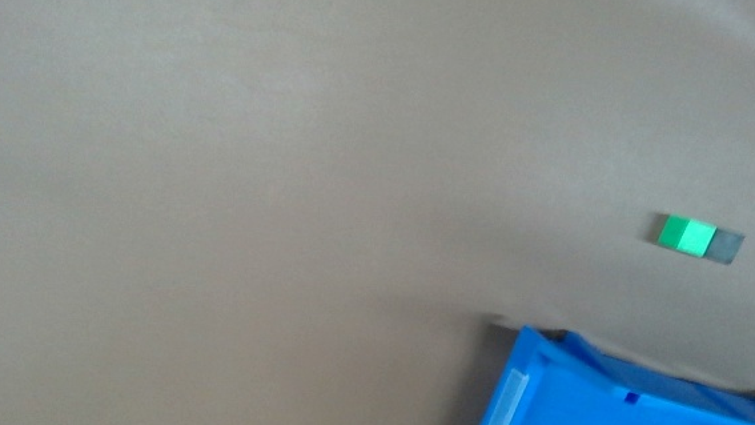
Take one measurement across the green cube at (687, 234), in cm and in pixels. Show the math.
Actual size: about 3.5 cm
Edges: (682, 250), (692, 220)
Apparent size = sqrt((692 - 682)^2 + (250 - 220)^2) = 32 px
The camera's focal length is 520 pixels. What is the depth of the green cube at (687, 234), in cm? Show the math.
Depth = focal length * actual size / apparent size = 520 * 3.5 / 32 = 56.9 cm
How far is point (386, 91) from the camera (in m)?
0.562
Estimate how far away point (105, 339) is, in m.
0.645
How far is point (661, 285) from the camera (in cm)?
61.1
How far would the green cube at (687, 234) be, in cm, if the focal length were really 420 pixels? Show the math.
Depth = focal length * actual size / apparent size = 420 * 3.5 / 32 = 45.9 cm
